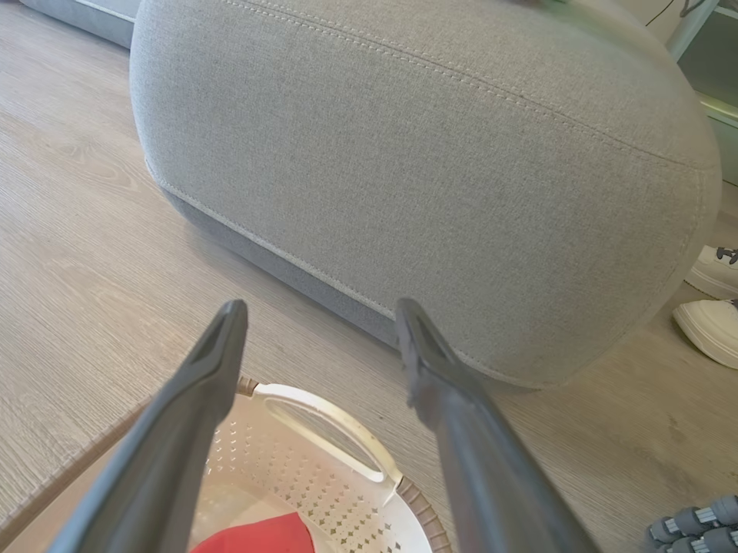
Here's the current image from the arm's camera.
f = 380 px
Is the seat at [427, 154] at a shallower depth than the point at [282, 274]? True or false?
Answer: True
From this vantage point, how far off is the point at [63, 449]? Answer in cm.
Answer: About 32.1 cm.
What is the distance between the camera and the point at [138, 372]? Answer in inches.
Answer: The camera is 15.3 in from the point at [138, 372].
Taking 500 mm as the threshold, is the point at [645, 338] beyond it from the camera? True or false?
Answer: True
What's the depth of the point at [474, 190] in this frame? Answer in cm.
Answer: The camera is 27.8 cm from the point at [474, 190].
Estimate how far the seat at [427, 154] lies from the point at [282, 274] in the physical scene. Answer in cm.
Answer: Roughly 24.6 cm in a straight line.
